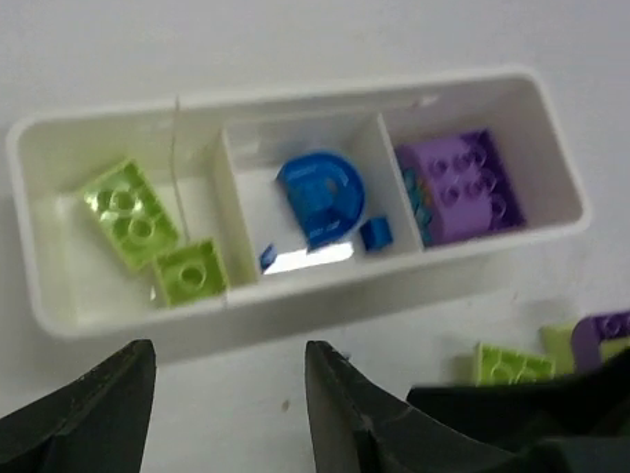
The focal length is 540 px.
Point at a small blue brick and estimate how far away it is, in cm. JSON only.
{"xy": [375, 233], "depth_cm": 29.3}
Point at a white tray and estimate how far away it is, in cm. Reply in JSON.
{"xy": [210, 151], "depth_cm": 27.9}
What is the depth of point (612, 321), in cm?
28.9
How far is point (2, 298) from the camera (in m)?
0.264
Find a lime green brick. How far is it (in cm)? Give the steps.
Location: (122, 199)
Edge pixels: (104, 173), (156, 256)
Apparent span = sqrt((156 - 104)**2 + (256 - 173)**2) = 98 px
Physical span ~ 4.7 cm
Distance from the camera = focal length * physical span / apparent span = 540 * 4.7 / 98 = 25.9 cm
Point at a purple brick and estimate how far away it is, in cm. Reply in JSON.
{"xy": [455, 178], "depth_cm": 28.4}
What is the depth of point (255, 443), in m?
0.274
